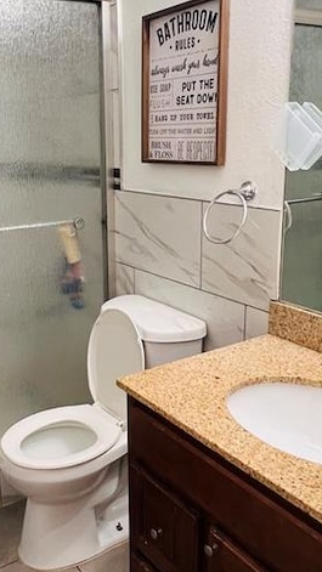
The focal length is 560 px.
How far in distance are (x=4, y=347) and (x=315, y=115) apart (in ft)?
4.76

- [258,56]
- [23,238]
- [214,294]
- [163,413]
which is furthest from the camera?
[23,238]

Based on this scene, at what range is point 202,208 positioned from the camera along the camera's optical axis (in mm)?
1814

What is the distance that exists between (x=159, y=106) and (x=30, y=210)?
65 cm

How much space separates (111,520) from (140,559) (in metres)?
0.68

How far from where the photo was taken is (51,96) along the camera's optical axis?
2.13m

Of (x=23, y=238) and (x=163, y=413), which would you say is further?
(x=23, y=238)

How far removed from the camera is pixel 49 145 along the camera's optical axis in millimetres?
2162

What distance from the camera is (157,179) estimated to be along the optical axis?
6.56 feet

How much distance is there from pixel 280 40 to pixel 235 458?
106 cm

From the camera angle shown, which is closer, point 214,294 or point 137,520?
point 137,520

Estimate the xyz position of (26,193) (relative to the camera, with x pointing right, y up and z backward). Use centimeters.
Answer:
(-54, 37, -215)

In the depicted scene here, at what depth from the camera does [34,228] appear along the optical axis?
7.18 feet

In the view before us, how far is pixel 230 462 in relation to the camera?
42.1 inches

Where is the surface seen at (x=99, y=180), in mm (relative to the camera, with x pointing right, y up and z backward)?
(-263, 439, -2283)

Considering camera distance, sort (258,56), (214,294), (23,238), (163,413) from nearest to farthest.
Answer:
(163,413), (258,56), (214,294), (23,238)

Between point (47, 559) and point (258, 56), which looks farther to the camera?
point (47, 559)

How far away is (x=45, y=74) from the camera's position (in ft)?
6.88

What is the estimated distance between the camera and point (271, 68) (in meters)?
1.52

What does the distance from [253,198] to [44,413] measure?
1.05 metres

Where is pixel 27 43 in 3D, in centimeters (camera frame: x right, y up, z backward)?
(-51, 91, -203)

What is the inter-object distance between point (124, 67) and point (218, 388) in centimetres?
131

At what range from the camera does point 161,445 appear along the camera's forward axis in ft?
4.13
